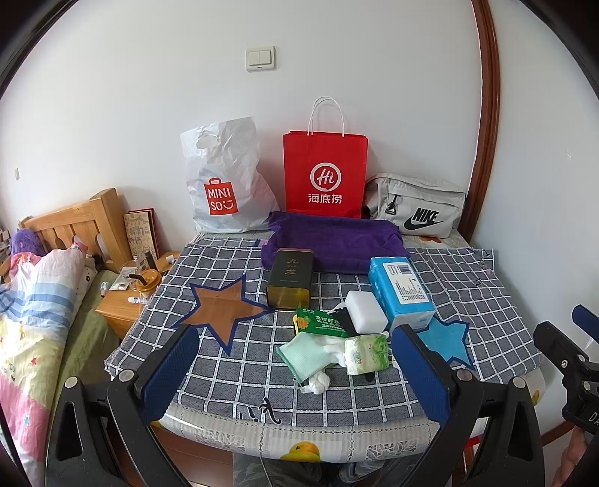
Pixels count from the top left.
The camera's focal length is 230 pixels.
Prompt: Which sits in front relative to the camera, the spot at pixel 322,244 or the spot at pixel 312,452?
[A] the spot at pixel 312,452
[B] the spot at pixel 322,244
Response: [A]

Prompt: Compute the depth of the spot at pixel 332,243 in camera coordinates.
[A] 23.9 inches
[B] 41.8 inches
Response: [A]

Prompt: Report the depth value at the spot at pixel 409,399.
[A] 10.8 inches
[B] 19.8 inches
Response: [A]

